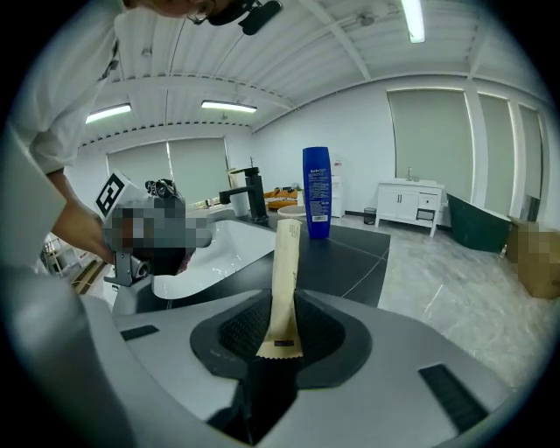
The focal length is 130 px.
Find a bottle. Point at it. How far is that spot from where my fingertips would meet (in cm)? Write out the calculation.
Where the fingertips would meet: pixel (274, 286), depth ≈ 10.7 cm
Bottle: pixel (317, 204), depth ≈ 25.4 cm
Forward = object depth - fingertip depth = 25.4 - 10.7 = 14.7 cm
Right of the fingertips ≈ 7.6 cm
Down from the fingertips ≈ -9.3 cm
Total distance = sqrt(forward^2 + right^2 + down^2) = sqrt(14.7^2 + 7.6^2 + (-9.3)^2) = 19.0 cm
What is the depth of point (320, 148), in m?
0.22
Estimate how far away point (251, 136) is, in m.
4.11
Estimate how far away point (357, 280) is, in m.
0.16
